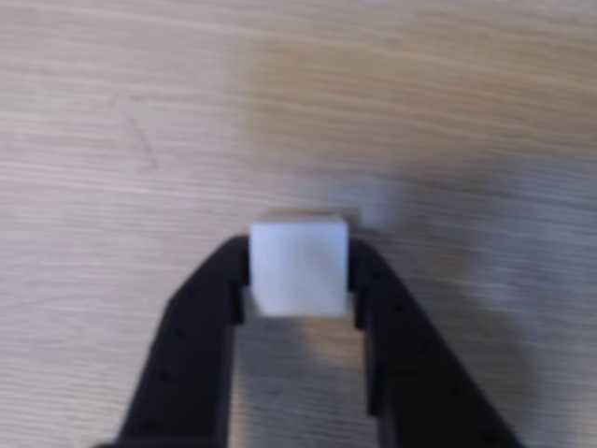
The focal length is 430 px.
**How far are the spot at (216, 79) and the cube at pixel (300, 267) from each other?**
6.2 cm

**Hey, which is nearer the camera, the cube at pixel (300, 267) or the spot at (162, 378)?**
the spot at (162, 378)

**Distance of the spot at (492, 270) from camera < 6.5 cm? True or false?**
false

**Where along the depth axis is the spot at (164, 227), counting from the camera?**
12.6 cm

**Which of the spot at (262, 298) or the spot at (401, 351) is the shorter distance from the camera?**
the spot at (401, 351)

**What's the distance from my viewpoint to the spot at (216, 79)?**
12.4 cm

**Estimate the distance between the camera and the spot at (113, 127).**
12.3 cm

